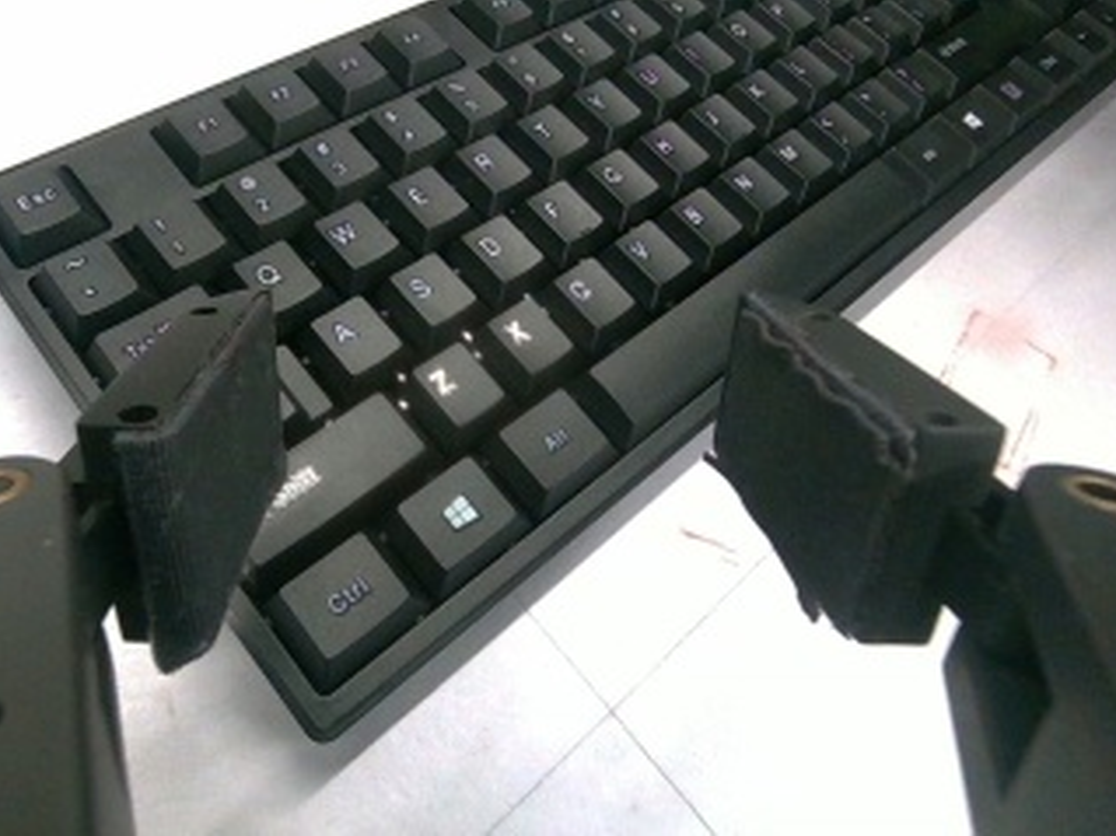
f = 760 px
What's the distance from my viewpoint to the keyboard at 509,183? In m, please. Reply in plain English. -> Along the camera's viewing axis, the keyboard at 509,183 is 0.17 metres out.
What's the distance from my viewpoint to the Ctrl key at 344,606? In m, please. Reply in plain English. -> Along the camera's viewing axis, the Ctrl key at 344,606 is 0.12 metres out.
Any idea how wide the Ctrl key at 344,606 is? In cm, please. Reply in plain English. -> A gripper closing on the Ctrl key at 344,606 needs an opening of about 2 centimetres.
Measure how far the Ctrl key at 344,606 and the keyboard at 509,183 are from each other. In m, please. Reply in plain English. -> Measured in 3D, the distance from the Ctrl key at 344,606 to the keyboard at 509,183 is 0.10 metres.
